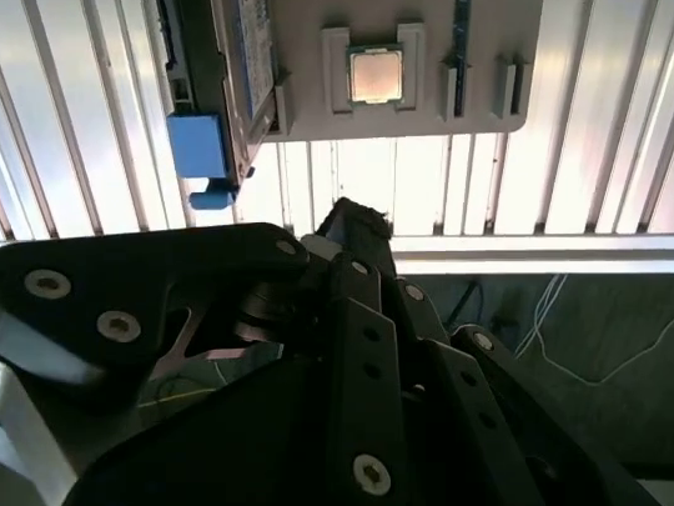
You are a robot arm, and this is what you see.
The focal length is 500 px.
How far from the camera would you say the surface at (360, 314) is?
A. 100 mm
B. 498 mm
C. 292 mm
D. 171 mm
A
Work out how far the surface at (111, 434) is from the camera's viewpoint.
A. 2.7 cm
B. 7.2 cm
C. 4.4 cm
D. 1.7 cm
B
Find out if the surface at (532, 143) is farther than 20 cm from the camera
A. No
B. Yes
B
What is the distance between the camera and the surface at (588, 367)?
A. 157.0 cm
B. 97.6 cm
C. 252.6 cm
A
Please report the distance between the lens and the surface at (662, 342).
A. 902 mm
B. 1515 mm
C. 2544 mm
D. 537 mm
B
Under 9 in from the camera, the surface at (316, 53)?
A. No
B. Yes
A
